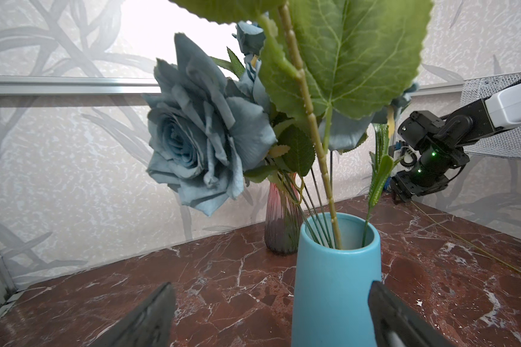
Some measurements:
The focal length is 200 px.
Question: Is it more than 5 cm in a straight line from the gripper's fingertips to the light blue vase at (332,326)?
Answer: Yep

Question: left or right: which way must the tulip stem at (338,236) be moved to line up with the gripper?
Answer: left

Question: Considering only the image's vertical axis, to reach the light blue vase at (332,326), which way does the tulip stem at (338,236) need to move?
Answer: down

